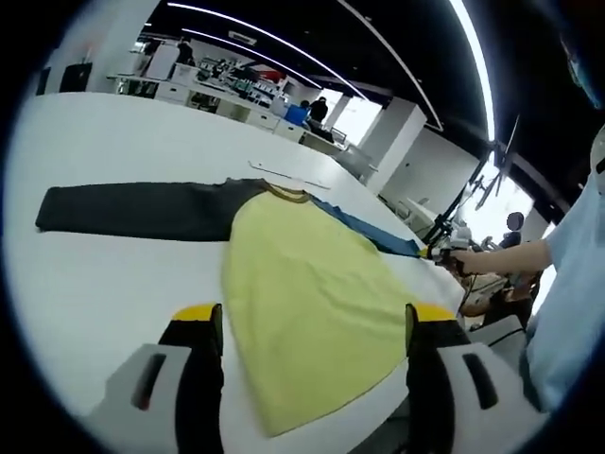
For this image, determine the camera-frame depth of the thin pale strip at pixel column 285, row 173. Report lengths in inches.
22.6 inches
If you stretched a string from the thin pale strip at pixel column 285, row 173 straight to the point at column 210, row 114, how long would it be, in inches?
22.9 inches
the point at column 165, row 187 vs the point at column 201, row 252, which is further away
the point at column 165, row 187
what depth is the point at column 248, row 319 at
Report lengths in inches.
6.8 inches
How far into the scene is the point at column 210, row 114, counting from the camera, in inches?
30.1 inches
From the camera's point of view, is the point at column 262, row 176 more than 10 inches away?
yes
